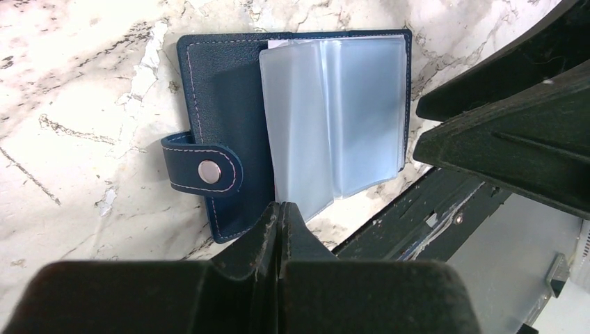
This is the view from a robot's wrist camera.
the point at (x=372, y=223) observed depth - 0.246 m
nearer the camera, the point at (x=399, y=118) or the point at (x=348, y=318) - The point at (x=348, y=318)
camera range to the point at (x=194, y=51) - 0.131 m
Euclidean distance the point at (x=228, y=213) to the point at (x=204, y=153) - 0.050 m
